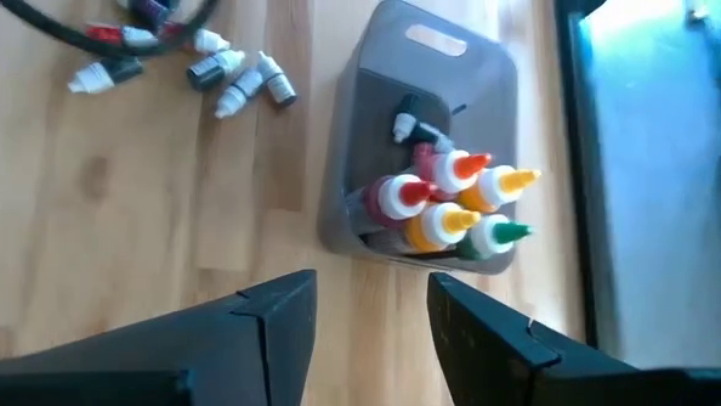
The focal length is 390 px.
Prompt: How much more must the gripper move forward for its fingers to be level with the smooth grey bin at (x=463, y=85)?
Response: Approx. 292 mm.

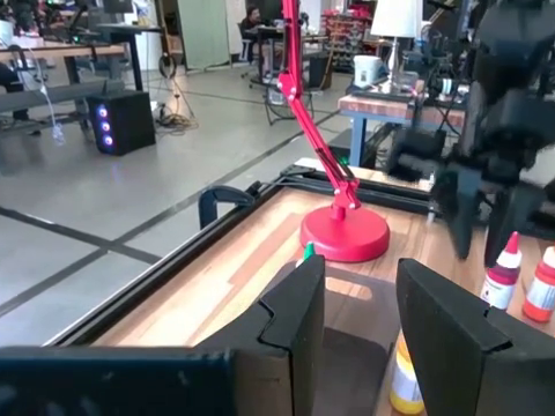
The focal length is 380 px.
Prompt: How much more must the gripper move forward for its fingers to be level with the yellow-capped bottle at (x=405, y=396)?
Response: Approx. 170 mm.

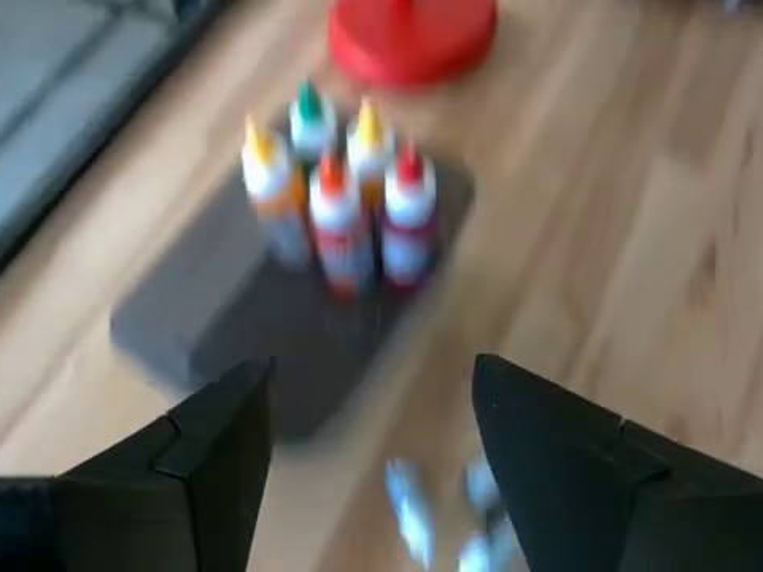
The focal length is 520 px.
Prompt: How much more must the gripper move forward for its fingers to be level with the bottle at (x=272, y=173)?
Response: Approx. 194 mm.

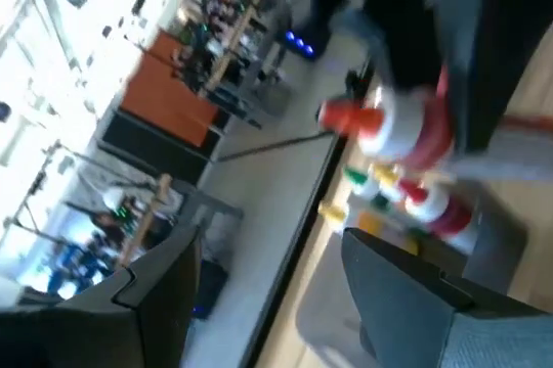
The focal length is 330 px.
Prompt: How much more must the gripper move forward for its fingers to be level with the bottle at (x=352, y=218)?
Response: Approx. 206 mm.

